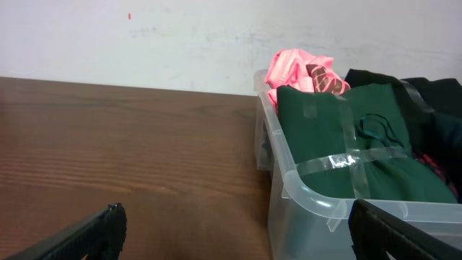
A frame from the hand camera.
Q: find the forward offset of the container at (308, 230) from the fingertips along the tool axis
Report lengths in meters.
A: ~0.054 m
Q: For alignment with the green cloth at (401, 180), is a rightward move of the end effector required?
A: yep
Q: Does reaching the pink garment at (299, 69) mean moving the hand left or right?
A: right
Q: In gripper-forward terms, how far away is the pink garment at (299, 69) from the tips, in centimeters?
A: ~25.6 cm
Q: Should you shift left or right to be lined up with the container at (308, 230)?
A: right
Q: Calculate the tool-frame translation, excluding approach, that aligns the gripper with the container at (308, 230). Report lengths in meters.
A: right: 0.058 m, down: 0.072 m
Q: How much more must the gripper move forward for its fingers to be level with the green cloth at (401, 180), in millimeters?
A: ~85 mm
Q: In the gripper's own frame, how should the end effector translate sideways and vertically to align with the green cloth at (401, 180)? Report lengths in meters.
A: right: 0.142 m, down: 0.050 m
